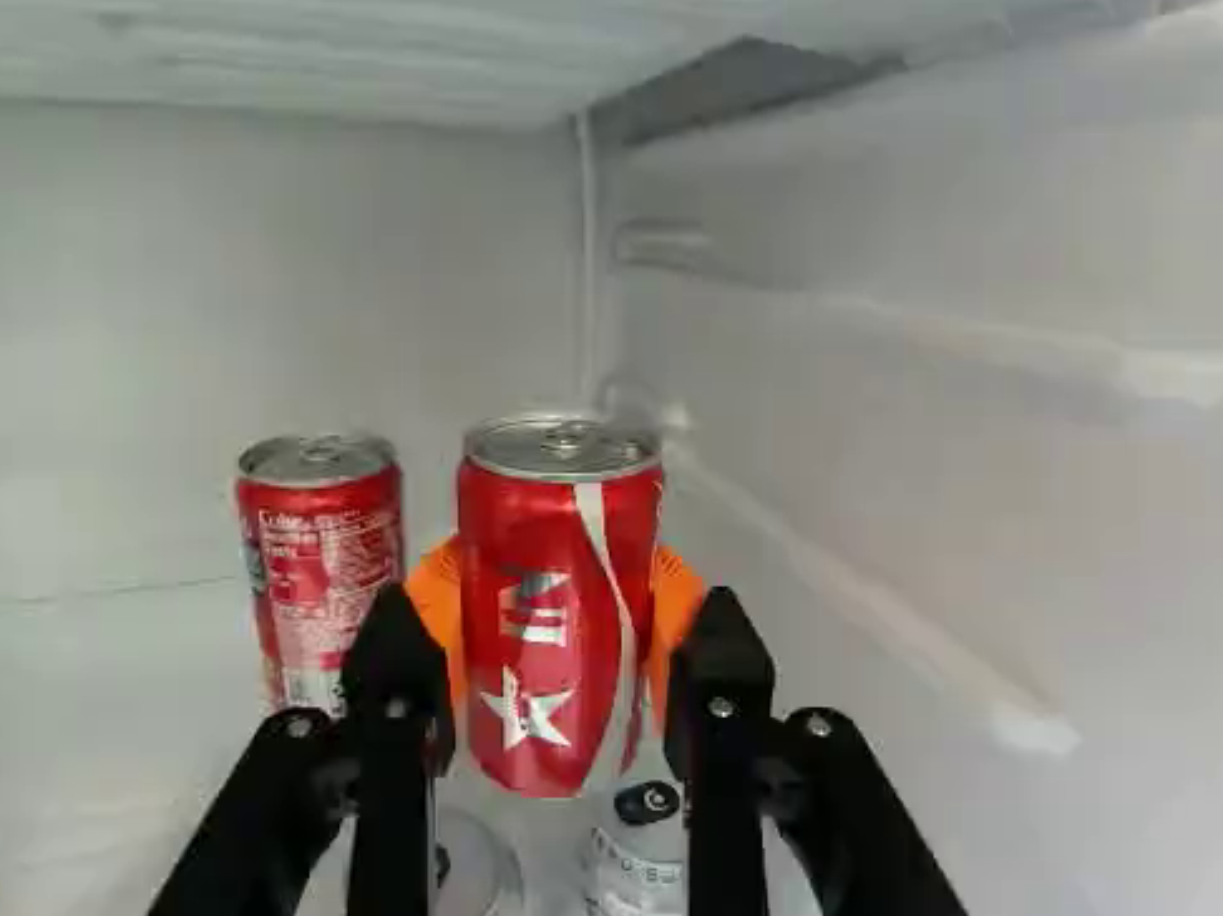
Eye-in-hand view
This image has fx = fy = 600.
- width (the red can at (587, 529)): 5 centimetres.
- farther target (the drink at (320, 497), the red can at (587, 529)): The drink.
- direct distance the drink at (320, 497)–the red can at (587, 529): 11 centimetres.
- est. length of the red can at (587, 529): 10 centimetres.
